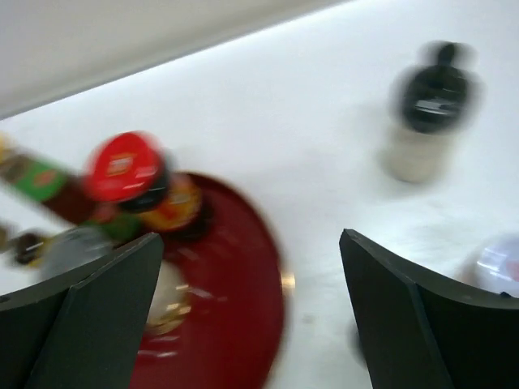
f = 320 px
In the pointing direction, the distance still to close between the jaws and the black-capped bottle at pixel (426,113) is 5.2 inches.
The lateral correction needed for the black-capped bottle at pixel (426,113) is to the right.
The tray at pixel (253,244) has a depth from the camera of 13.9 inches.
